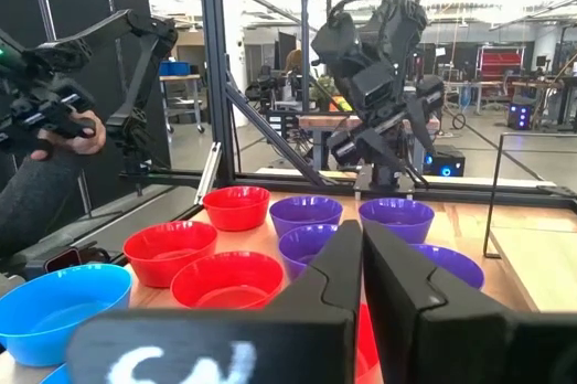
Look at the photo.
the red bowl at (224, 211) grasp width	11.8 cm
